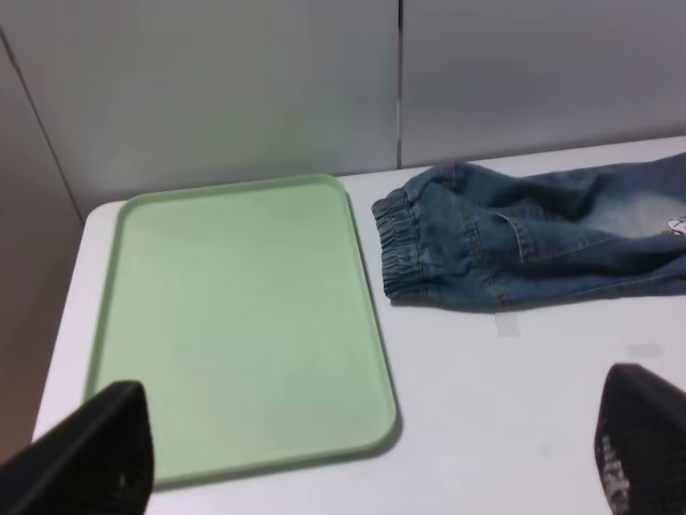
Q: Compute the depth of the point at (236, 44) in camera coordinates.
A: From the lens, the point at (236, 44) is about 60.0 centimetres away.
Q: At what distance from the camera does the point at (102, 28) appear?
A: Relative to the camera, the point at (102, 28) sits at a depth of 56.9 centimetres.
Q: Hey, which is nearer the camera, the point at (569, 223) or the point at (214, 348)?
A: In the comparison between the point at (569, 223) and the point at (214, 348), the closer to the camera is the point at (214, 348).
